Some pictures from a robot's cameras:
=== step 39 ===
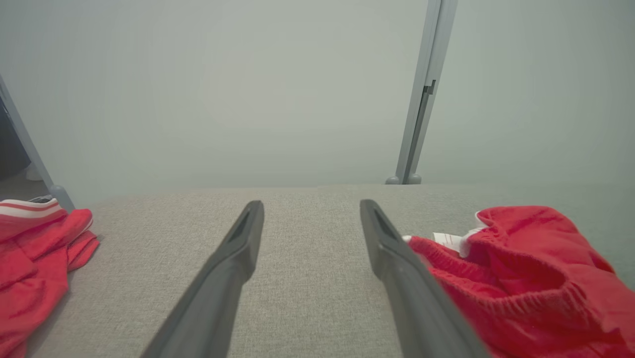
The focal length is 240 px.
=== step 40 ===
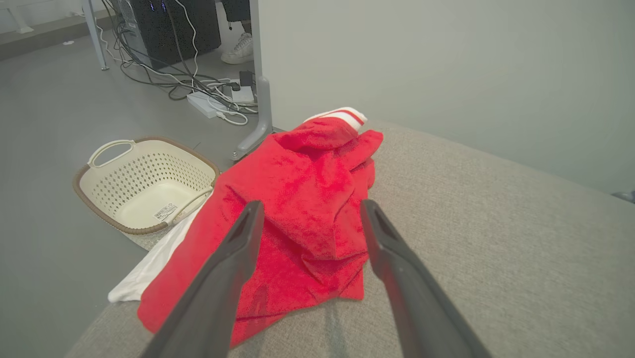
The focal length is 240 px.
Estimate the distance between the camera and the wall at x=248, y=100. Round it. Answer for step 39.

Approximately 23 in.

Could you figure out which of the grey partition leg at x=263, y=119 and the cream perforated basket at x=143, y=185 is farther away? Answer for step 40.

The grey partition leg.

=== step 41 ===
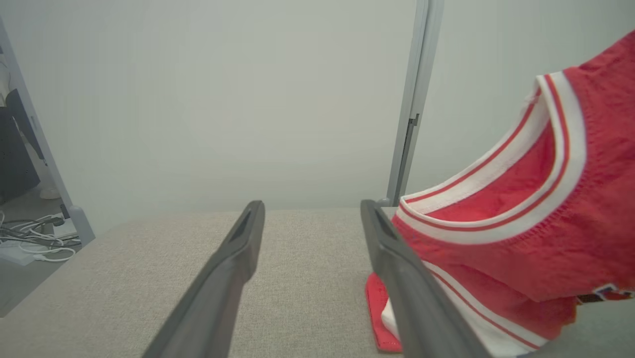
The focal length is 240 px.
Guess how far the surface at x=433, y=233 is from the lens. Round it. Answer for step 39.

Approximately 10 in.

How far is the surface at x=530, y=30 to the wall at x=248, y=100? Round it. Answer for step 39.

Approximately 28 in.

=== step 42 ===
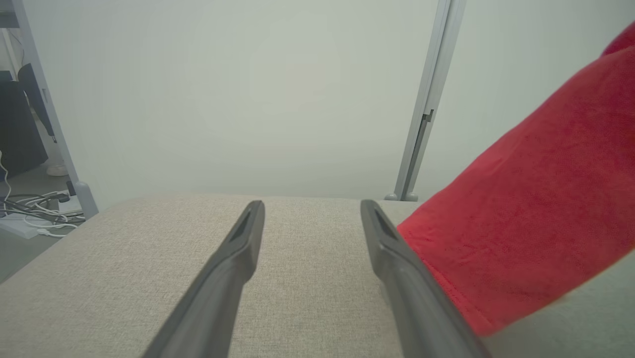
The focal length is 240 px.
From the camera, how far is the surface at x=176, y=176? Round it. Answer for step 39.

Approximately 26 in.

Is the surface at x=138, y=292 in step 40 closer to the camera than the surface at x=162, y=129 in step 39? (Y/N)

Y.

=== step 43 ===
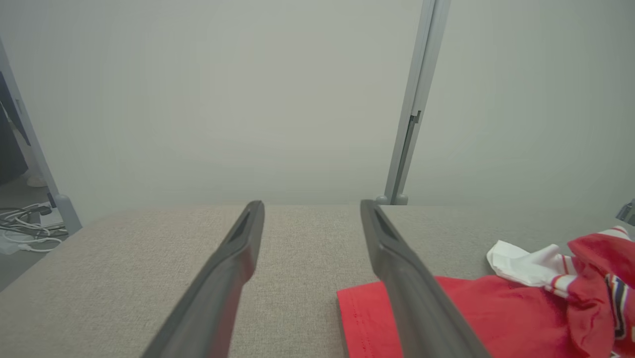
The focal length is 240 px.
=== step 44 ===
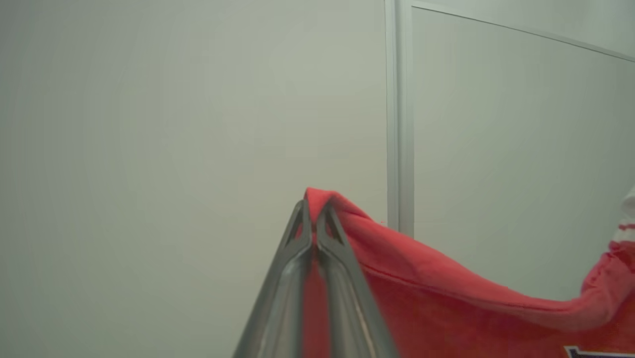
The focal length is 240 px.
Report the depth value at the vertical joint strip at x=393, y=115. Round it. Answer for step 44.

Approximately 22 in.

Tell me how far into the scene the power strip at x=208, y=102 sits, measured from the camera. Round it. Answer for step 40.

Approximately 41 in.

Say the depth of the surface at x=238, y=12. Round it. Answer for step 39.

Approximately 19 in.

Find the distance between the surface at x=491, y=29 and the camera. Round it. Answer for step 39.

Approximately 22 in.

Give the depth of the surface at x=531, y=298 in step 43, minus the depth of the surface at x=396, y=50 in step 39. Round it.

-13 in.

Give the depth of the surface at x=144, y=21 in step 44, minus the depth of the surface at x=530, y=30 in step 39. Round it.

-6 in.

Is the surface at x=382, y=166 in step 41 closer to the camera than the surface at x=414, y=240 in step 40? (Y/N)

N.

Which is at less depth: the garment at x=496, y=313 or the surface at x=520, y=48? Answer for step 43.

The garment at x=496, y=313.

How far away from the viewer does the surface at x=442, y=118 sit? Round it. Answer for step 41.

Approximately 28 in.

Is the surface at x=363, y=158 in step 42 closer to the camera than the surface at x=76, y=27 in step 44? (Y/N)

N.

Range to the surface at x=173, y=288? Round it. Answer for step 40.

Approximately 6 in.

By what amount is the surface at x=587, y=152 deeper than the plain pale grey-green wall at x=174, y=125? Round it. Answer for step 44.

Approximately 12 in.

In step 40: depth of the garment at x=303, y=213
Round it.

Approximately 6 in.

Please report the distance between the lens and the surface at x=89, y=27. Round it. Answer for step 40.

Approximately 42 in.

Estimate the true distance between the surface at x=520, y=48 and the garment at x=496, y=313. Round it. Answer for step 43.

Approximately 29 in.

